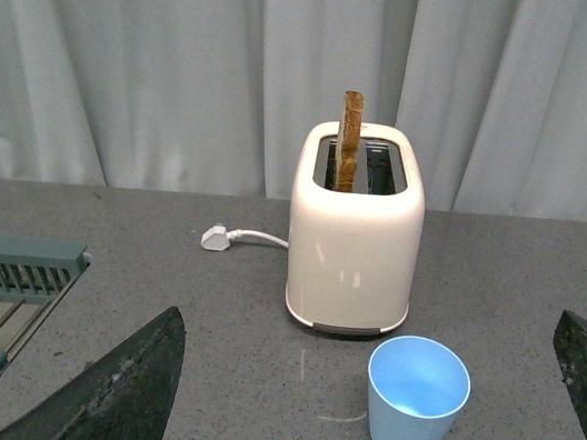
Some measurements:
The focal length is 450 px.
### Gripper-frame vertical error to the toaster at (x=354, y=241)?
down by 136 mm

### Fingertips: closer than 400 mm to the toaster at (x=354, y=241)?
yes

